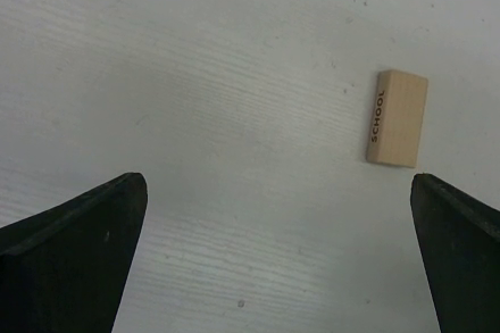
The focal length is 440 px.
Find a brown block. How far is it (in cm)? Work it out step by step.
Position in the image: (400, 97)
Edge pixels: (390, 164), (404, 73)
Size in the image = sqrt((404 - 390)^2 + (164 - 73)^2) = 92 px
Actual size ≈ 5.8 cm
Depth = focal length * actual size / size in the image = 440 * 5.8 / 92 = 27.7 cm
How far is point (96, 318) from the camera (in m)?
0.113
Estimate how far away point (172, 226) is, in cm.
24.4
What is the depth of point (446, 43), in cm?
30.7
